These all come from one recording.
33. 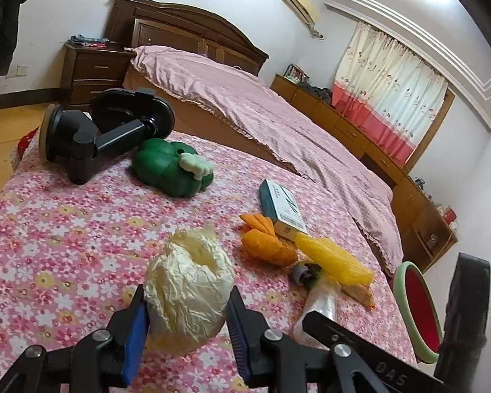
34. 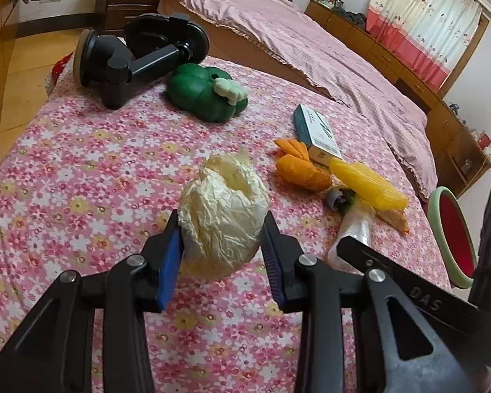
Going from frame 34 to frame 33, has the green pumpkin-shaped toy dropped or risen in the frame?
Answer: Dropped.
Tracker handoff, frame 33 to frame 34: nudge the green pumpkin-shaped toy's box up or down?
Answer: Up.
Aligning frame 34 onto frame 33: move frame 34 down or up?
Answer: Down.
